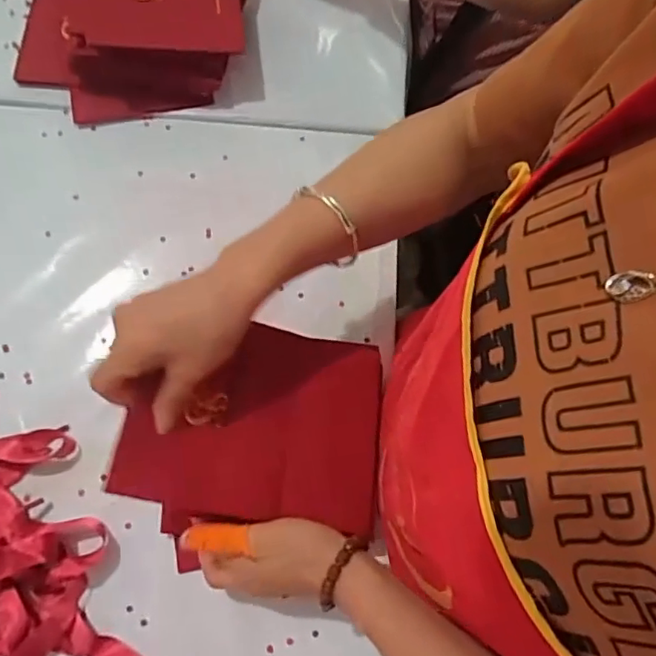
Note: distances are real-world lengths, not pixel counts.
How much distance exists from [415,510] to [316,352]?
159 mm

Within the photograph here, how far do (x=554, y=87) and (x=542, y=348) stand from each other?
15.4 cm

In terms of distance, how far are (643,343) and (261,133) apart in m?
0.482

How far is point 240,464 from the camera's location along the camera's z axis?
40.0 centimetres

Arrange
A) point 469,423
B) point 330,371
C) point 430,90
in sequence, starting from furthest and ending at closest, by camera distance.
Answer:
point 430,90
point 330,371
point 469,423

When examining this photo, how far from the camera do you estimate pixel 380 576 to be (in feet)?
1.201

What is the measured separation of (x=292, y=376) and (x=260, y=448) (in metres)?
0.059

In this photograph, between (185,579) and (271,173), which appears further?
(271,173)

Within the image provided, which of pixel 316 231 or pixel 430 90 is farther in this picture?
pixel 430 90

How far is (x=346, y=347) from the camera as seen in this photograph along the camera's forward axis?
1.489 feet

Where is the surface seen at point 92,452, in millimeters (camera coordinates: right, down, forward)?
(-198, 104, 476)

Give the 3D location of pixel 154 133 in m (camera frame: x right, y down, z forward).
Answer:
(-0.176, -0.198, 0.575)

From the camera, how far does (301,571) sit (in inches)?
14.45

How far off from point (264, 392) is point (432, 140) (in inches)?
8.28

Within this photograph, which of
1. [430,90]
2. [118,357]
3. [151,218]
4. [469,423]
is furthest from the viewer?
[430,90]

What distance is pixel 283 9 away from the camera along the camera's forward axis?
625mm

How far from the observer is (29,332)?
1.663 ft

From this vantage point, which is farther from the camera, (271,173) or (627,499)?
(271,173)

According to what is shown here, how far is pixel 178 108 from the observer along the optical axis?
57.4cm

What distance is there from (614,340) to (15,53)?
2.131 ft

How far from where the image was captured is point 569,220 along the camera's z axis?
20.4cm

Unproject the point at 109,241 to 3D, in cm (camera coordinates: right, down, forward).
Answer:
(-20.6, -8.2, 53.5)

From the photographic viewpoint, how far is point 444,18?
65.4cm
